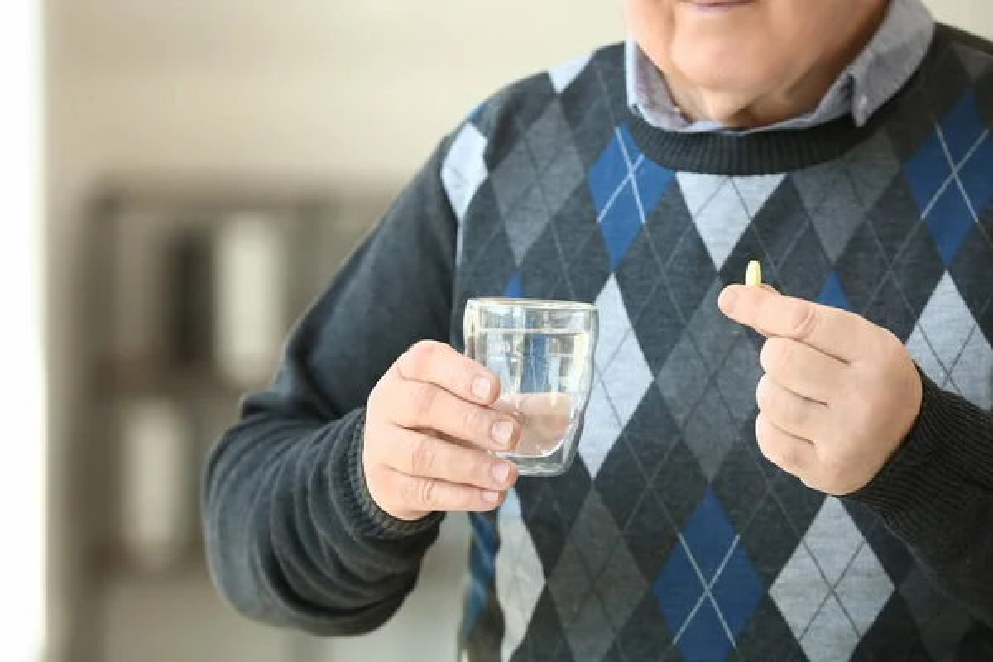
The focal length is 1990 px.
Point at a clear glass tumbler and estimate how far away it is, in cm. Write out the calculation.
Location: (537, 373)
Endpoints: (520, 300), (560, 474)
Span in pixels = sqrt((560 - 520)^2 + (474 - 300)^2) = 179 px
True span ≈ 9.4 cm
Depth = focal length * true span / span in pixels = 1990 * 9.4 / 179 = 104.5 cm
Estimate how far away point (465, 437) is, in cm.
103.1
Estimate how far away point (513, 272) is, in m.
1.265
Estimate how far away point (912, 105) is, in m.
1.212
